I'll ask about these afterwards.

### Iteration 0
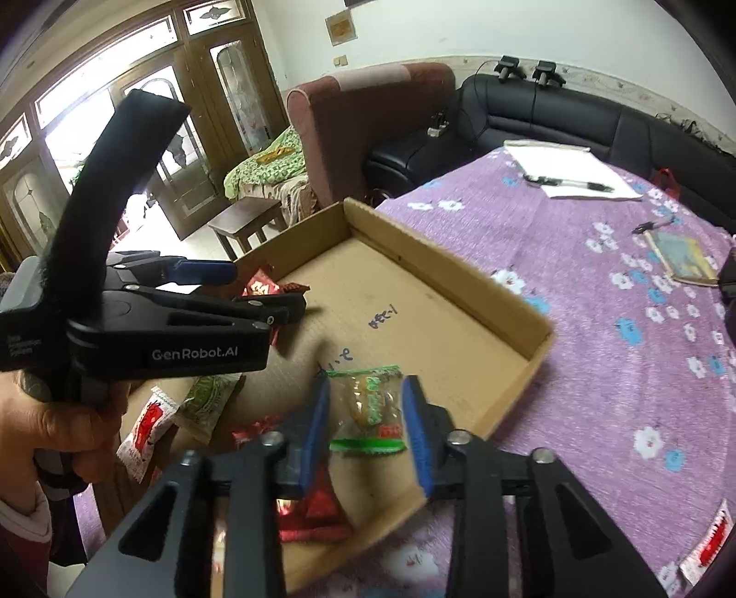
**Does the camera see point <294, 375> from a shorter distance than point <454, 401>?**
No.

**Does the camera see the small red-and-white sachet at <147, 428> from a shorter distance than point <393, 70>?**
Yes.

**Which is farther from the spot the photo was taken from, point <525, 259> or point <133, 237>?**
Point <133, 237>.


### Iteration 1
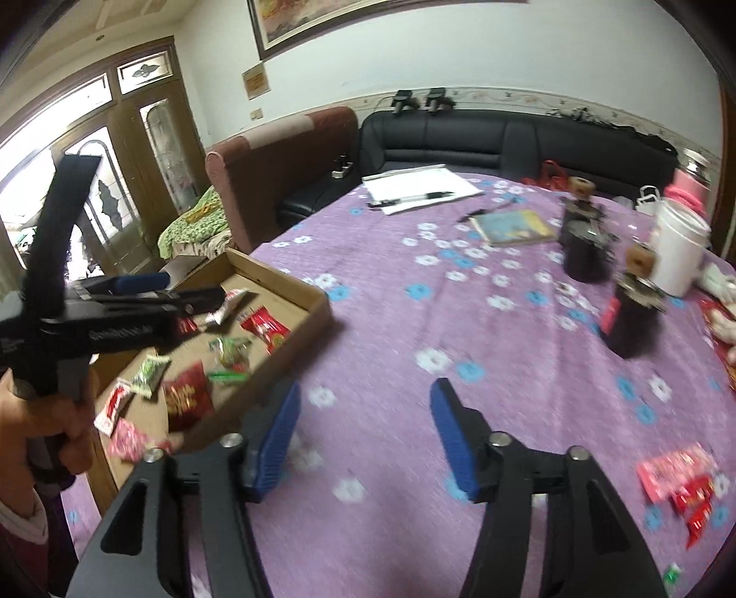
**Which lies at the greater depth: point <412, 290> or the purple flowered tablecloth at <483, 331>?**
Point <412, 290>.

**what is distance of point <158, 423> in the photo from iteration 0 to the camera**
15 centimetres.

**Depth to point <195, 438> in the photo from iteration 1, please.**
17 centimetres.

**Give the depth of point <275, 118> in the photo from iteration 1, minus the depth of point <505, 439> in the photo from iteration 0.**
173 centimetres.

